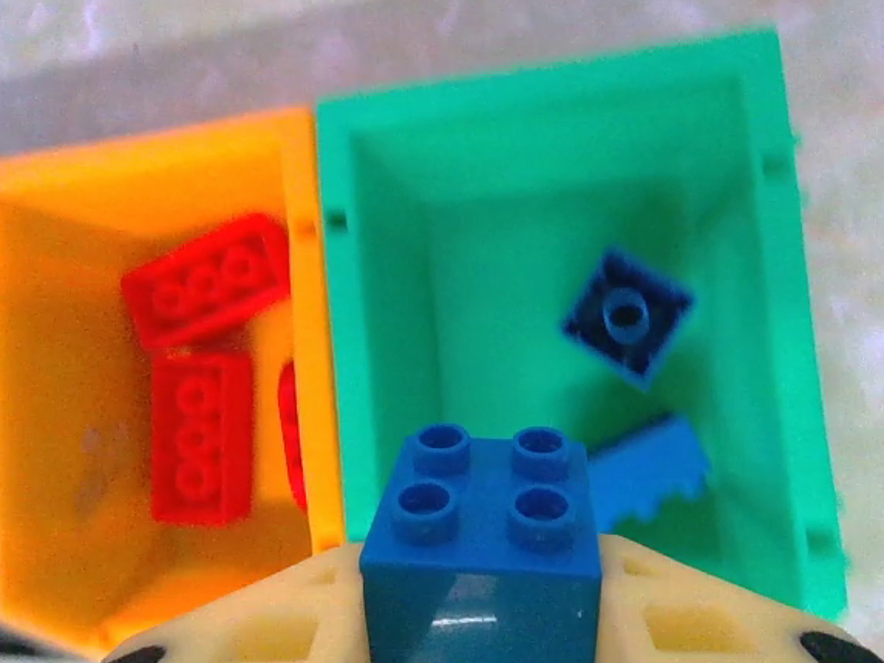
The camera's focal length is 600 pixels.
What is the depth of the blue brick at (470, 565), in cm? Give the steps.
True span ~ 3.0 cm
Opposite edges: (360, 565), (600, 567)
Span in pixels = sqrt((600 - 360)**2 + (567 - 565)**2) = 240 px
Depth = focal length * true span / span in pixels = 600 * 3.0 / 240 = 7.5 cm
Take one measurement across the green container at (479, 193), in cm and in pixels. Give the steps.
True span ~ 11.9 cm
Opposite edges: (336, 378), (810, 322)
Span in pixels = sqrt((810 - 336)**2 + (378 - 322)**2) = 477 px
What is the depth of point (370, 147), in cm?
17.5
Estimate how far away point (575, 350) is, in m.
0.23
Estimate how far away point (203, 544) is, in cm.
25.0
